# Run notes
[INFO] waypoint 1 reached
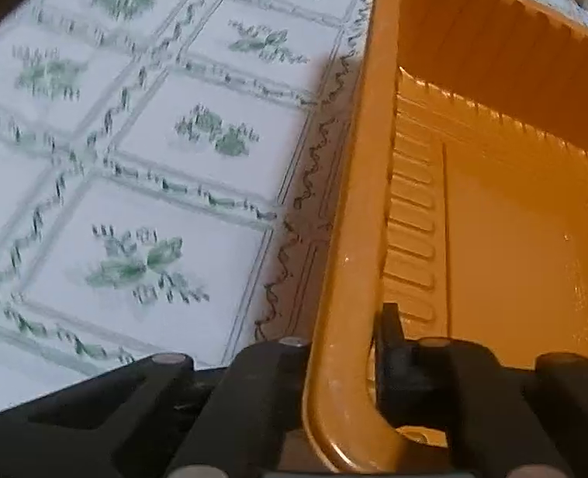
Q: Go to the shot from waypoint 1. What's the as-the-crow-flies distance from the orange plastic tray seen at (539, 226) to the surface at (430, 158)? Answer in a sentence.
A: The surface at (430, 158) lies at a distance from the orange plastic tray seen at (539, 226) of about 6.4 cm.
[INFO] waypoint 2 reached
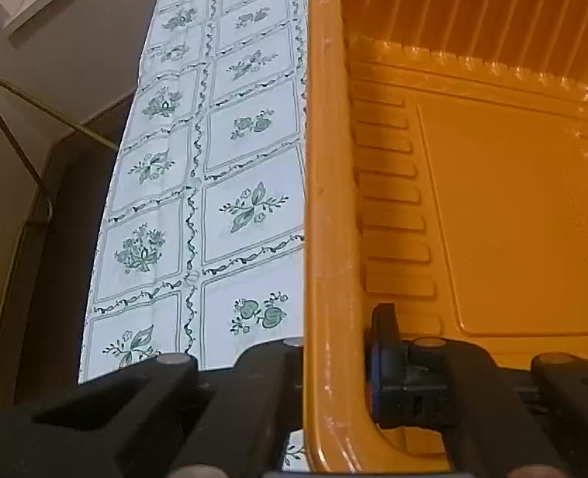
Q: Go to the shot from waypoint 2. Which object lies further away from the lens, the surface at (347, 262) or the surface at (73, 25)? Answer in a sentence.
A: Looking at the surface at (347, 262) and the surface at (73, 25), the one further back is the surface at (73, 25).
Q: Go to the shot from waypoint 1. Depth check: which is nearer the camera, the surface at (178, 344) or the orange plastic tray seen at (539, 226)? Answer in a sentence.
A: Of the surface at (178, 344) and the orange plastic tray seen at (539, 226), nearest the camera position is the surface at (178, 344).
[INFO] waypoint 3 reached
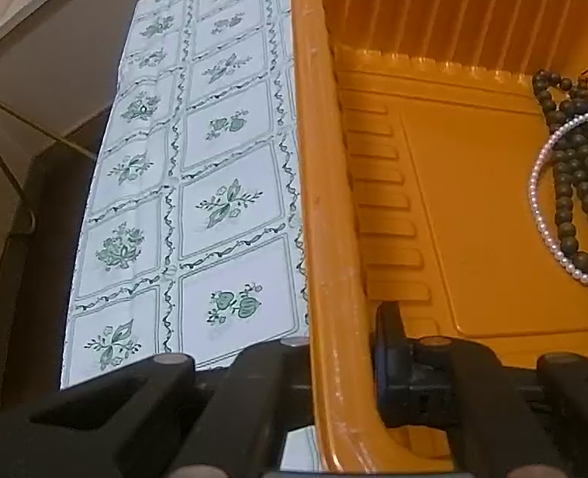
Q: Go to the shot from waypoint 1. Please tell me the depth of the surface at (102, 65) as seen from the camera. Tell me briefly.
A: The surface at (102, 65) is at a depth of 28.8 cm.
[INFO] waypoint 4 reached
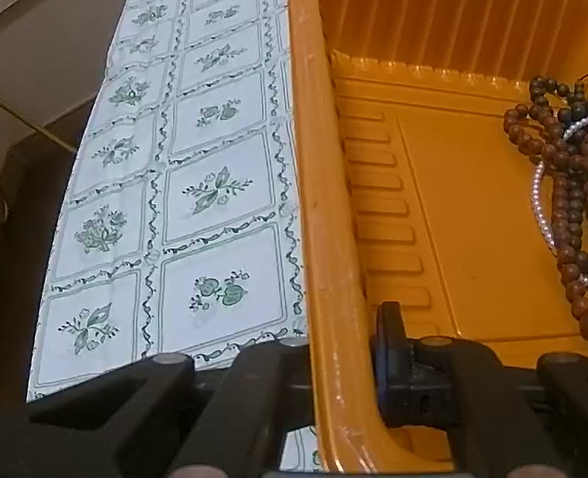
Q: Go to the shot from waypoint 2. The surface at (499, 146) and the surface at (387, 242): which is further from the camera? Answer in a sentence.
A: Seen from the camera, of the surface at (499, 146) and the surface at (387, 242) the further one is the surface at (499, 146).
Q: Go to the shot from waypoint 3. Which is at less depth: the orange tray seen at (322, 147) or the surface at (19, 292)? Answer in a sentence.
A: In the depth comparison of the orange tray seen at (322, 147) and the surface at (19, 292), the closer one is the orange tray seen at (322, 147).
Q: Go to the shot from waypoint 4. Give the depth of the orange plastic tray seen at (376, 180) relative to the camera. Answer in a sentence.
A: Along the camera's viewing axis, the orange plastic tray seen at (376, 180) is 23.3 cm out.
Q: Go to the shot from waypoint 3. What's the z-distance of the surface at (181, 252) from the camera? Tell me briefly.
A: The depth of the surface at (181, 252) is 40.5 cm.
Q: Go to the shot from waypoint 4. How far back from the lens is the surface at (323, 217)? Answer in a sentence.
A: Along the camera's viewing axis, the surface at (323, 217) is 13.5 cm out.
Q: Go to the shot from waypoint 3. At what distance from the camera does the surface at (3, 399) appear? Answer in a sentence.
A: The camera is separated from the surface at (3, 399) by 126.2 cm.
